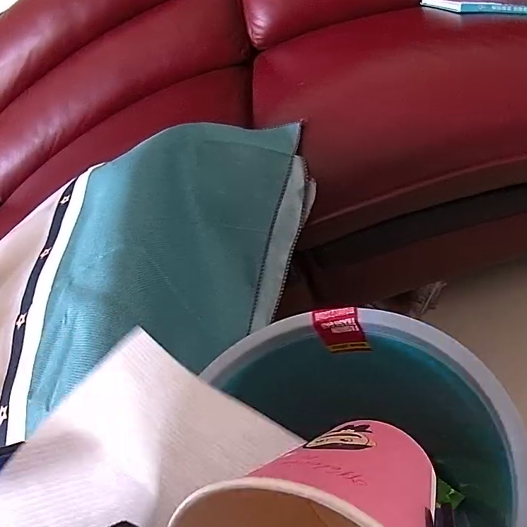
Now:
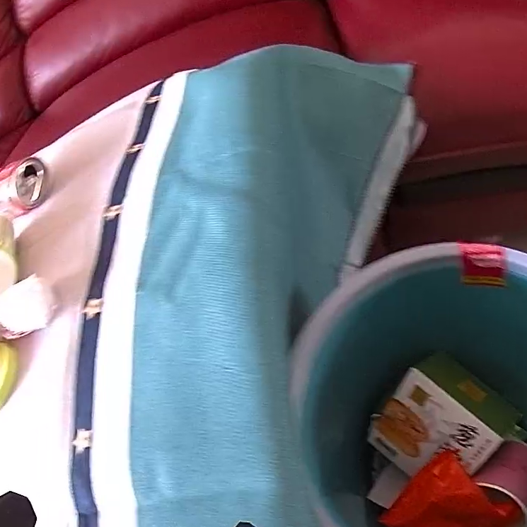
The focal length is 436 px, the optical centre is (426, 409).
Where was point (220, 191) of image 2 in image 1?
[89, 296]
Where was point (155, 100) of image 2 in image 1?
[66, 200]
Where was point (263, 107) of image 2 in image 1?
[140, 200]
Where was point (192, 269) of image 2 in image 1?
[63, 378]
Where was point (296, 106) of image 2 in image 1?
[188, 187]
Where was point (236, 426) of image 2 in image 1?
out of view
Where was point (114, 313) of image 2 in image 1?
[14, 421]
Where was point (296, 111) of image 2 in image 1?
[189, 192]
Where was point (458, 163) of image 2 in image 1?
[365, 216]
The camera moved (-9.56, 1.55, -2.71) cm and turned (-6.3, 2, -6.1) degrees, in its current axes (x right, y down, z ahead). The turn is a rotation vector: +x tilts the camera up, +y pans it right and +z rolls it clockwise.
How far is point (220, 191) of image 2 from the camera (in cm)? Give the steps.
Same point in image 1: (89, 296)
Lens distortion: too large to triangulate
Depth by eye ~ 23.6 cm
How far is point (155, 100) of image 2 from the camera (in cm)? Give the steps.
Same point in image 1: (66, 200)
Lens distortion: too large to triangulate
Depth by eye ~ 29.1 cm
